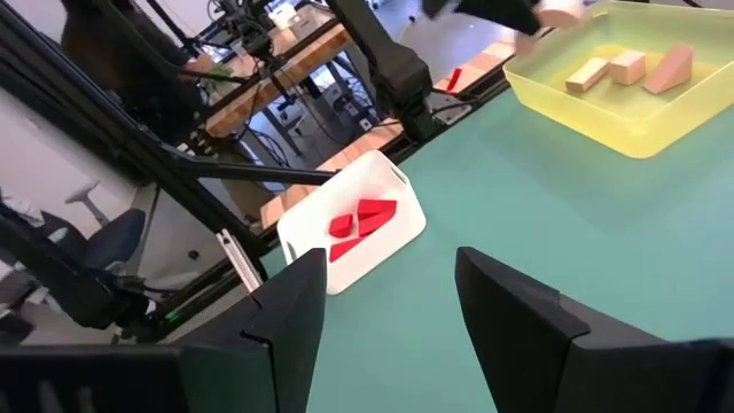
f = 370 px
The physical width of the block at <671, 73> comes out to 0.037 m.
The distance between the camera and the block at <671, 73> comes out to 0.460 m.
